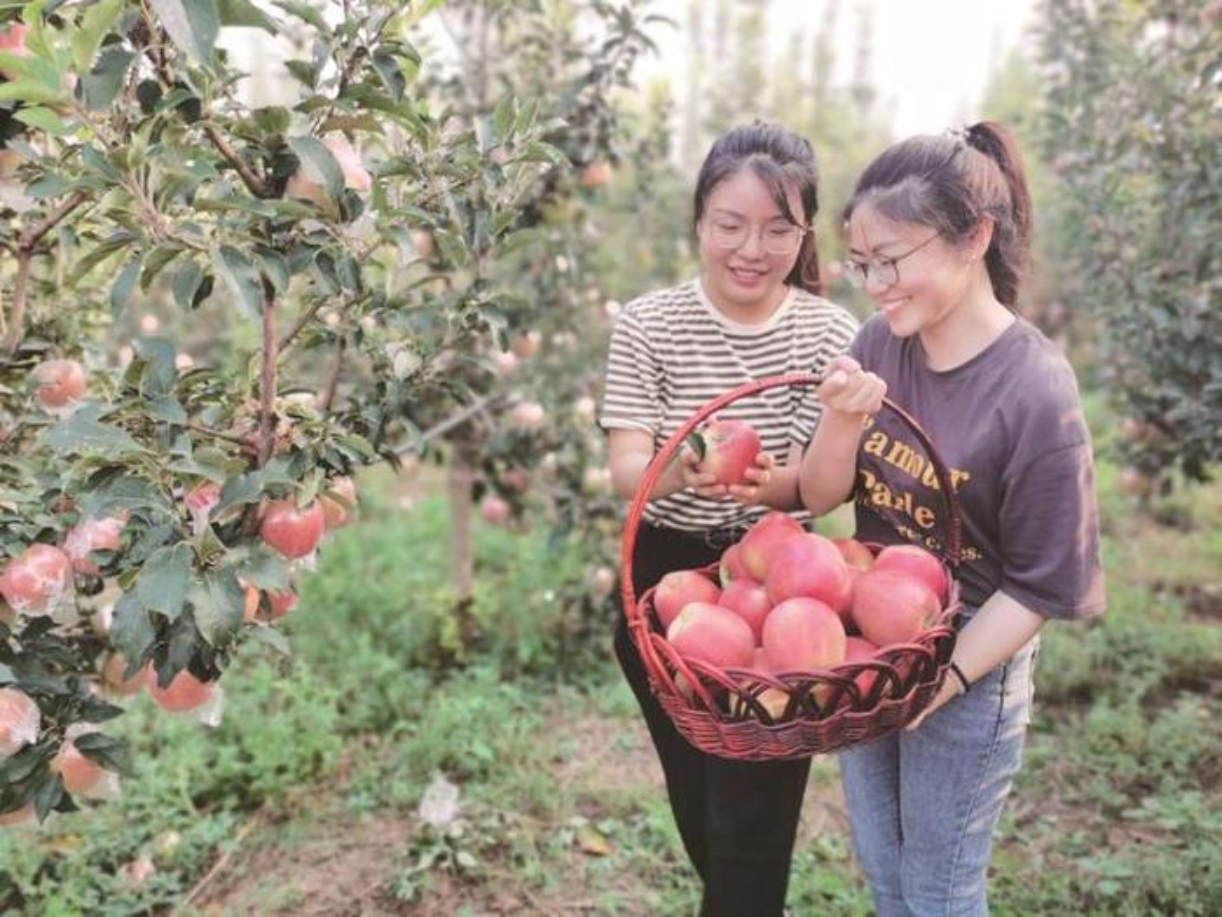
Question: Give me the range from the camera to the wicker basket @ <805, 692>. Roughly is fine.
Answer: 1.6 meters.

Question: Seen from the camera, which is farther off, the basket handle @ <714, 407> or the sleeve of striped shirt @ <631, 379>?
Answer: The sleeve of striped shirt.

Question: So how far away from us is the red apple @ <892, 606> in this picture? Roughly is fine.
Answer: 1.8 meters.

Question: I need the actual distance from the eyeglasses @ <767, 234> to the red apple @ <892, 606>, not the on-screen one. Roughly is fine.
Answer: 0.6 meters.

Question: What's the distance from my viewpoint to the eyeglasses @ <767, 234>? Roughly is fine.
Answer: 2.1 meters.

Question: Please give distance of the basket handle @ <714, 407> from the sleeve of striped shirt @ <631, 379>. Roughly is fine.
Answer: 0.4 meters.

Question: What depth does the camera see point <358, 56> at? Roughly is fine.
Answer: 1.8 meters.

